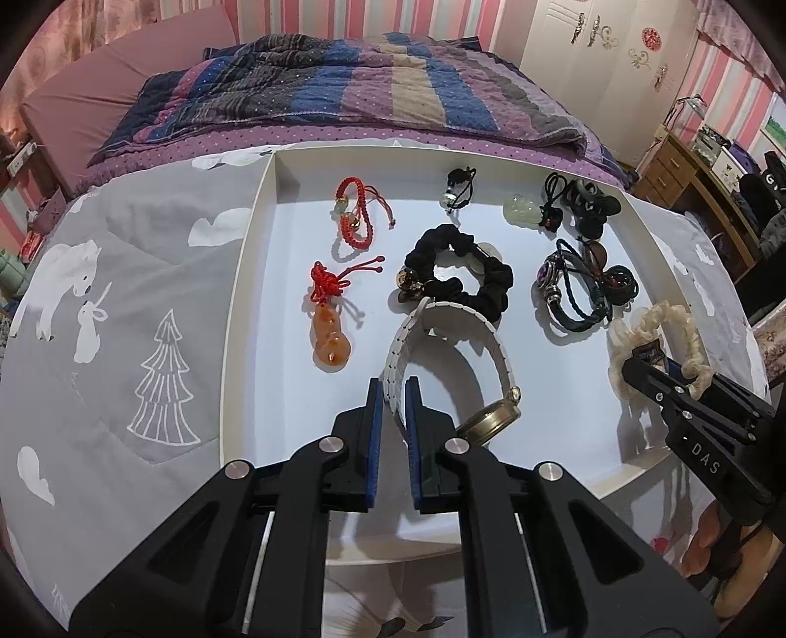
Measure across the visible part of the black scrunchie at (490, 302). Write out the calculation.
Actual size ~ 6.2 cm
Opposite edges: (415, 246), (507, 299)
Size in the image = sqrt((507 - 415)**2 + (299 - 246)**2) = 106 px
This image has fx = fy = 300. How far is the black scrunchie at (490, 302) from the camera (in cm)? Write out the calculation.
Depth = focal length * actual size / size in the image = 300 * 6.2 / 106 = 17.5 cm
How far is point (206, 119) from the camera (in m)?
0.719
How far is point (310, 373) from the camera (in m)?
0.146
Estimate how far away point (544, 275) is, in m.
0.179
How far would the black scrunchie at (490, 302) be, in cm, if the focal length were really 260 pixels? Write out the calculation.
Depth = focal length * actual size / size in the image = 260 * 6.2 / 106 = 15.2 cm
